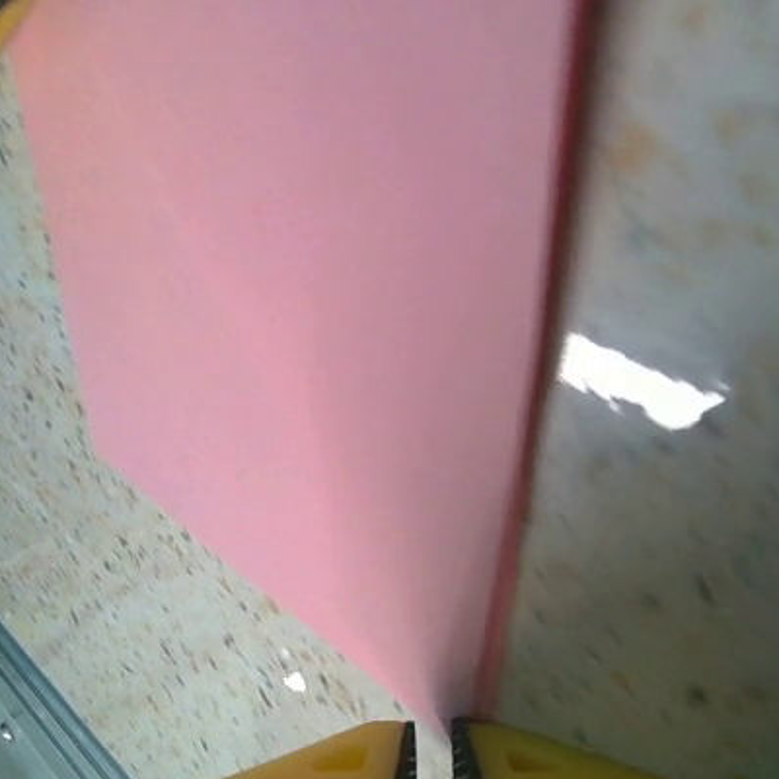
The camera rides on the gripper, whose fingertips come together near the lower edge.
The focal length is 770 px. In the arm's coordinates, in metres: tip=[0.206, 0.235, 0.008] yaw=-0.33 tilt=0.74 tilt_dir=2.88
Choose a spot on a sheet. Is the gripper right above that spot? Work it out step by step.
Sheet: at (306, 332)
Spot straight below the gripper: (455, 741)
Error right in the image ≈ -0.020 m
Error up in the image ≈ 0.049 m
Image right, in the arm's axes = (cos(yaw), sin(yaw)) = (cos(-0.33), sin(-0.33)) = (0.946, -0.324)
Image up, in the arm's axes = (-sin(yaw), cos(yaw)) = (0.324, 0.946)
Move = error right × image right + error up × image up = -0.020 × (0.946, -0.324) + 0.049 × (0.324, 0.946) = (-0.003, 0.053) m
Target = tip + move = (0.206, 0.235) + (-0.003, 0.053) = (0.203, 0.288) m
Distance to move = √((-0.003)² + 0.053²) = 0.053 m
Lined up (within 0.02 m)? 0.053 ≥ 0.02, so no
